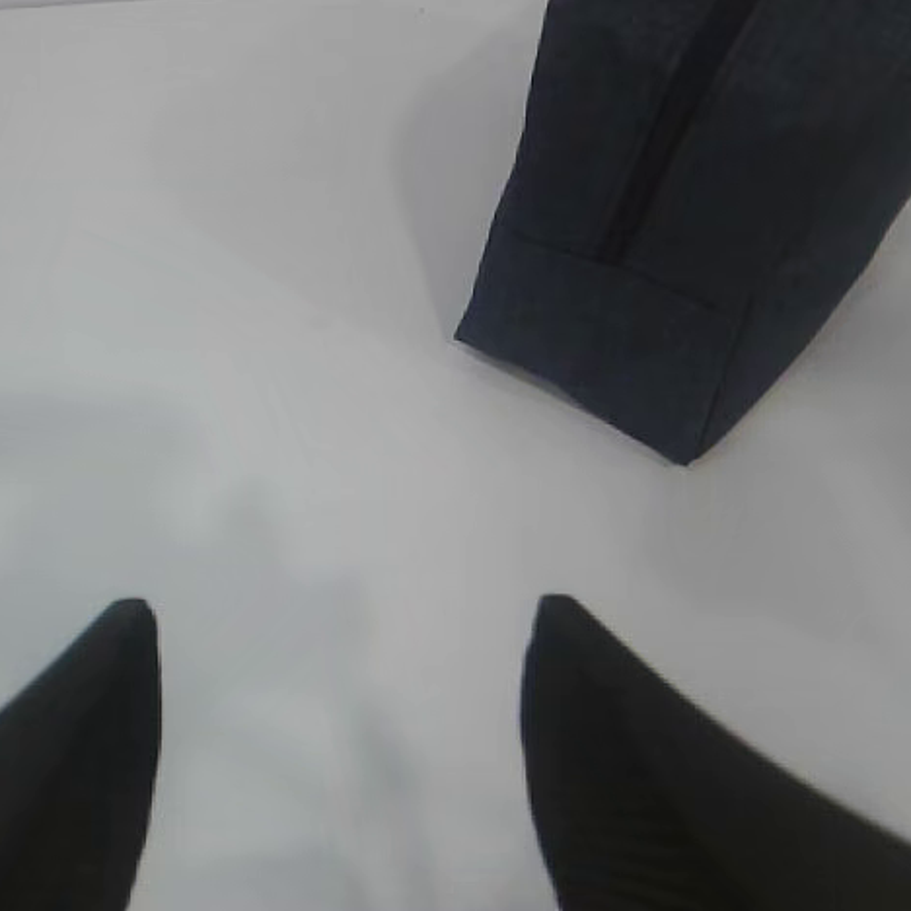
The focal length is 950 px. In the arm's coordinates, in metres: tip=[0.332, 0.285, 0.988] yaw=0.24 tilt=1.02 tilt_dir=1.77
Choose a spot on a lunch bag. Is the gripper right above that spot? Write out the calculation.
Lunch bag: at (690, 211)
Where the gripper would land: below the image
Offset right in the image ~ 0.101 m
Offset up in the image ~ 0.162 m
Image right, in the arm's axes = (cos(yaw), sin(yaw)) = (cos(0.24), sin(0.24)) = (0.971, 0.238)
Image up, in the arm's axes = (-sin(yaw), cos(yaw)) = (-0.238, 0.971)
Move = offset right * image right + offset up * image up = 0.101 * (0.971, 0.238) + 0.162 * (-0.238, 0.971) = (0.060, 0.181) m
Target = tip + move = (0.332, 0.285) + (0.060, 0.181) = (0.392, 0.466) m
Length of the move = sqrt(0.060**2 + 0.181**2) = 0.191 m
Lined up (within 0.02 m)? 0.191 >= 0.02, so no
